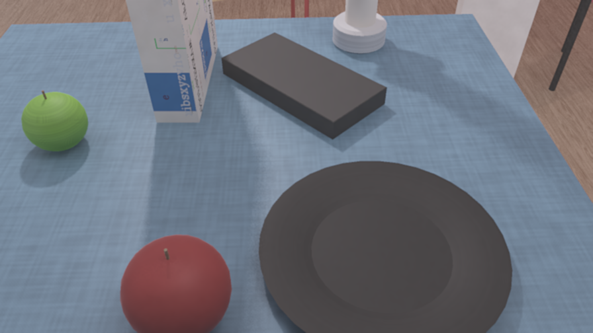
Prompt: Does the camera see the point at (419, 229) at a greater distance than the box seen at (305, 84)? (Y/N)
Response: N.

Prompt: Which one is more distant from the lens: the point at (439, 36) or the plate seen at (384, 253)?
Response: The point at (439, 36).

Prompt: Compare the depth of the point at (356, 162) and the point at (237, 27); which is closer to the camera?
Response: The point at (356, 162).

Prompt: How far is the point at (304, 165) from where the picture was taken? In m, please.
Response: 0.549 meters.

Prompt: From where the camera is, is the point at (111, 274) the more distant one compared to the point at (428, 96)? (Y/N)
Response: N.

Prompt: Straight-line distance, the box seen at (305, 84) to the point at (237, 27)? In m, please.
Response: 0.226 meters.

